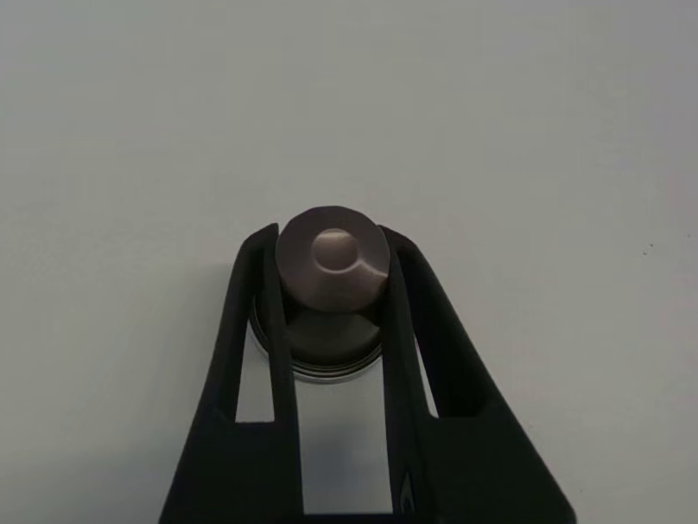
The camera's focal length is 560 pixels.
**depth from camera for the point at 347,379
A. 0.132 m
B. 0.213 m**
A.

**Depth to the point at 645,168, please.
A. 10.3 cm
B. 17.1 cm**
B.

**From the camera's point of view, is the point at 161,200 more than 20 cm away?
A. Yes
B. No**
B.

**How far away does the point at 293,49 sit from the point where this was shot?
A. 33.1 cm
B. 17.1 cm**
B.

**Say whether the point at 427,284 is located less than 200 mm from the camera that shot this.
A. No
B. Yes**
B.

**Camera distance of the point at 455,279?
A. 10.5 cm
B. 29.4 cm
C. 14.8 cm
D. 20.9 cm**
C.

